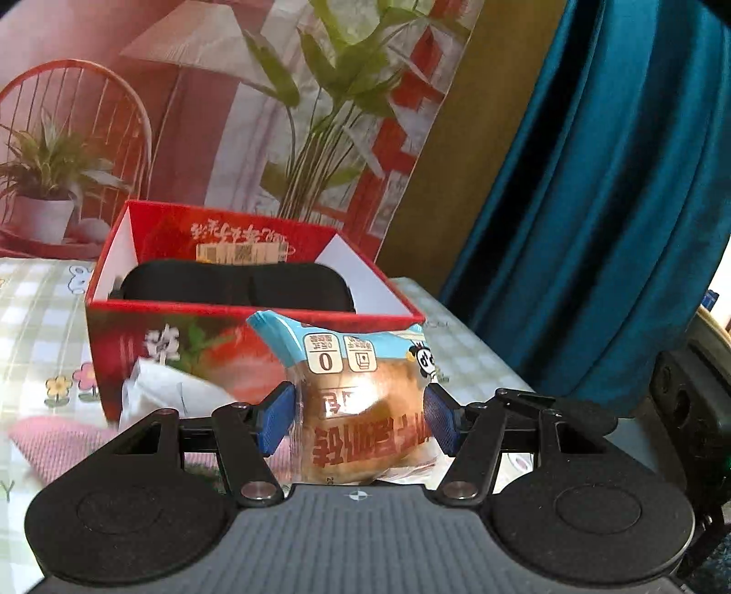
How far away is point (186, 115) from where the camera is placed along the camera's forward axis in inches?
17.04

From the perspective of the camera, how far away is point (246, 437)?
8.0cm

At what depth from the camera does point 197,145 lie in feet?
1.54

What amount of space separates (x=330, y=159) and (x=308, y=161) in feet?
0.14

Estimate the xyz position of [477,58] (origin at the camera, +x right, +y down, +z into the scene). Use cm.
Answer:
(26.1, -54.7, 56.7)

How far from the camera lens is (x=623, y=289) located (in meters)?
0.46

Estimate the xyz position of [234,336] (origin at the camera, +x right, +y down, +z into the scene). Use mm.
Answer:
(-91, 22, 239)

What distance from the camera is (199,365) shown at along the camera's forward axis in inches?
9.34

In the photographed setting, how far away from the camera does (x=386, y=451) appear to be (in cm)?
13.0

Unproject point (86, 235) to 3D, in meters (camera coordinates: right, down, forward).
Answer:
(-0.485, -0.128, 0.453)

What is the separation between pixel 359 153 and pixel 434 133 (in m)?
0.18

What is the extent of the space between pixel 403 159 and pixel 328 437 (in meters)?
0.62

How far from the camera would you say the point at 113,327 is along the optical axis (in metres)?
0.19

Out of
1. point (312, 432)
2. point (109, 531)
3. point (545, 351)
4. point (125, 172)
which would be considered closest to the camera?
point (109, 531)

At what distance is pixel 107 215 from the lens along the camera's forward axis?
0.46 metres

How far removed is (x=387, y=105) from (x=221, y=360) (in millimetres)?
544

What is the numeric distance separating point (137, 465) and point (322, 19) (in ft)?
2.06

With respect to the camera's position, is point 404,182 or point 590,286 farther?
point 404,182

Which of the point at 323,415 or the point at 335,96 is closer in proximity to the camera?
the point at 323,415

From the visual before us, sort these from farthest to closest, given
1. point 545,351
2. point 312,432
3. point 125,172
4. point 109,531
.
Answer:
point 545,351
point 125,172
point 312,432
point 109,531

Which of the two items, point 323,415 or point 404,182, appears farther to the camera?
point 404,182

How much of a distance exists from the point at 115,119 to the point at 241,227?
313 millimetres

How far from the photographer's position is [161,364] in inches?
8.69
